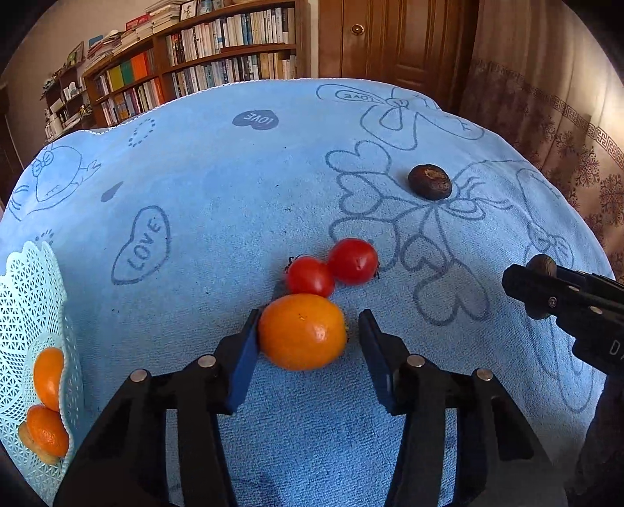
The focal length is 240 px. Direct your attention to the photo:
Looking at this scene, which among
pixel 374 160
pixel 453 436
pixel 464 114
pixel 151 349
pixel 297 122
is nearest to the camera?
pixel 453 436

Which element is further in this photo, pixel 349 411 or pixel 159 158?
pixel 159 158

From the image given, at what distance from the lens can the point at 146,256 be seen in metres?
0.153

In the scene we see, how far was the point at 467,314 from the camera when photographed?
0.128 m

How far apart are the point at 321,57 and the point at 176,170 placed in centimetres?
126.0

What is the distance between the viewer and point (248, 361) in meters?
0.087

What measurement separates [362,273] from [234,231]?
9.6cm

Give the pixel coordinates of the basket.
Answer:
(35,312)

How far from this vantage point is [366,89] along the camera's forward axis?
0.376m

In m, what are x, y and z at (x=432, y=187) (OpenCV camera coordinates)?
(0.106, -0.058, 0.182)

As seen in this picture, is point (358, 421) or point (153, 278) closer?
point (358, 421)

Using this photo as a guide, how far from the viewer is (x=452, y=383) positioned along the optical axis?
0.066 m

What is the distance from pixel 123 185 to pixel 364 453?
1.062ft

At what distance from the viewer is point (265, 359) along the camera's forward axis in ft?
0.379

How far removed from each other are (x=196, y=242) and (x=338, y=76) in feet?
4.423

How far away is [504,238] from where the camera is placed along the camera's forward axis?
0.552 ft

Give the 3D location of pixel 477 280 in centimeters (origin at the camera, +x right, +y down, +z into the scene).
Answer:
(12.2, 1.8, 14.3)

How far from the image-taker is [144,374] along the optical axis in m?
0.062
